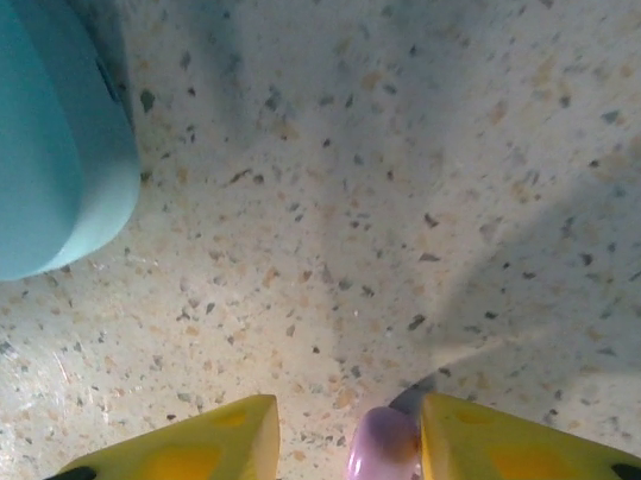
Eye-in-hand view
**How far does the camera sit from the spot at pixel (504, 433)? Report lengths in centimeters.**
7.1 cm

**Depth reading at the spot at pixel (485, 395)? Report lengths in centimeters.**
9.8 cm

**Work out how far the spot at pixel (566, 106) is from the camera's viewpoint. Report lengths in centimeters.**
8.3 cm

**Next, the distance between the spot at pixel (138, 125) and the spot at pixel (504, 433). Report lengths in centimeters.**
9.1 cm

